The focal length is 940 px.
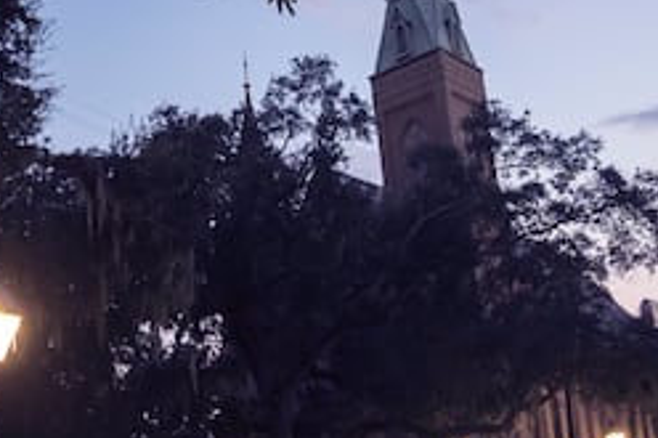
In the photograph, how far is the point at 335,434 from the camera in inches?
1317

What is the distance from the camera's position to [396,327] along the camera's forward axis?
29.1m

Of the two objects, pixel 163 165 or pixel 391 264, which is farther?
pixel 391 264

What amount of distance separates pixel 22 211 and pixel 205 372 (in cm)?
987

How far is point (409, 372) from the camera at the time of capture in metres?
28.8

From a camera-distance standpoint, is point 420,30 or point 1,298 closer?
point 1,298

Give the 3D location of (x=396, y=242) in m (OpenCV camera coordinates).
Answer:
(2.05, 0.77, 28.52)

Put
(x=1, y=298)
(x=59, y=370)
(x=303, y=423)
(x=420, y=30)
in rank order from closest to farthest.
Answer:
1. (x=1, y=298)
2. (x=59, y=370)
3. (x=303, y=423)
4. (x=420, y=30)

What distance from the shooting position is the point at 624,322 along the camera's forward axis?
32430 mm

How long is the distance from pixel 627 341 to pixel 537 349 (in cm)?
427

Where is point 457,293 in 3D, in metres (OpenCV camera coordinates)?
(3.97, 2.33, 28.90)

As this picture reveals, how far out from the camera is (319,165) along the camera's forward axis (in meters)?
28.1

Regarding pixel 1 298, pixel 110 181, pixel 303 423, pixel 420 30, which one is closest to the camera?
pixel 1 298

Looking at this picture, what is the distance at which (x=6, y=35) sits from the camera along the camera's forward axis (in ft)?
62.1

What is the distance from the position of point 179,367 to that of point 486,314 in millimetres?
10021

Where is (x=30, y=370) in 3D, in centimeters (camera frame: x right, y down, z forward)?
(-840, 428, 2621)

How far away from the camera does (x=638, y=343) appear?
30703mm

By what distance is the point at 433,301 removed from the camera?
28.8 m

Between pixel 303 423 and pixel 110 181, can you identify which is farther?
pixel 303 423

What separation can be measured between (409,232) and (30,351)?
11730 millimetres

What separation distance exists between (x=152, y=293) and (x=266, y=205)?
29.5 ft

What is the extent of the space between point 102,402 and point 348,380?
27.7 ft

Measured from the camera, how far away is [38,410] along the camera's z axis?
2743 centimetres
